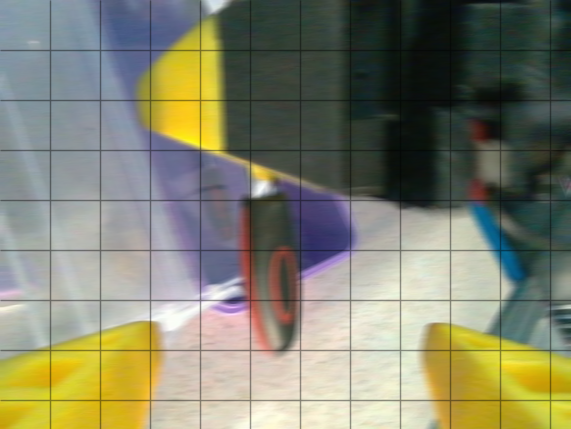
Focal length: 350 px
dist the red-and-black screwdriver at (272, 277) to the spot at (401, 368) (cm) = 34
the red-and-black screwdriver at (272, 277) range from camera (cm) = 12
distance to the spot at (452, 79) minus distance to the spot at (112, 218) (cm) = -20
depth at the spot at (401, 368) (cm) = 39
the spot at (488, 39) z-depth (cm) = 7
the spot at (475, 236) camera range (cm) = 56
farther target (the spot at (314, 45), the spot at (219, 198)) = spot at (219, 198)
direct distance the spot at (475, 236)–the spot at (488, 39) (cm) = 56
